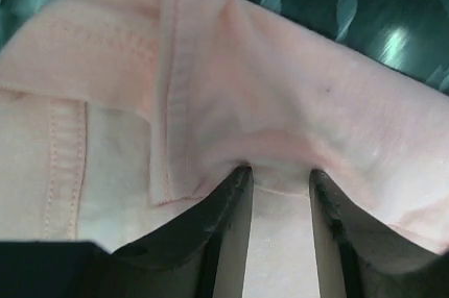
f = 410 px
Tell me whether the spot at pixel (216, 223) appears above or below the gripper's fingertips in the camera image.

The spot at pixel (216, 223) appears below the gripper's fingertips in the camera image.

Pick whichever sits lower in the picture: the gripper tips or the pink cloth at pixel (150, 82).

The gripper tips are lower in the picture.

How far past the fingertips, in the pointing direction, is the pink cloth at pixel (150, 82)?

It's 0.4 in.

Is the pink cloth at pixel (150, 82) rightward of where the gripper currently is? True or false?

false

